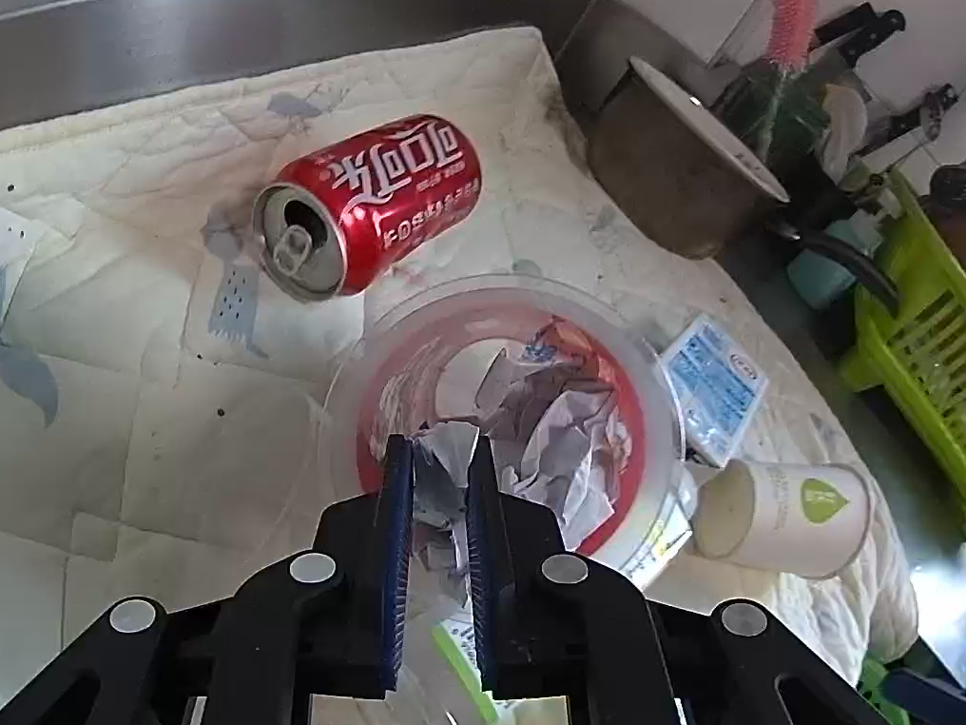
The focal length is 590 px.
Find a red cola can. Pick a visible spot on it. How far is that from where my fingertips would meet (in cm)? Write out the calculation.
Where the fingertips would meet: at (437, 458), depth ≈ 13.1 cm
Red cola can: at (357, 204), depth ≈ 23.1 cm
Ahead = object depth - fingertip depth = 23.1 - 13.1 = 10.0 cm
Right of the fingertips ≈ -3.2 cm
Down from the fingertips ≈ -7.5 cm
Straight-line distance = sqrt(ahead^2 + right^2 + down^2) = sqrt(10.0^2 + (-3.2)^2 + (-7.5)^2) = 12.9 cm
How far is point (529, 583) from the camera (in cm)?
7.5
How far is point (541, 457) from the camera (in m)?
0.140
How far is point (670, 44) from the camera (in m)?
0.534
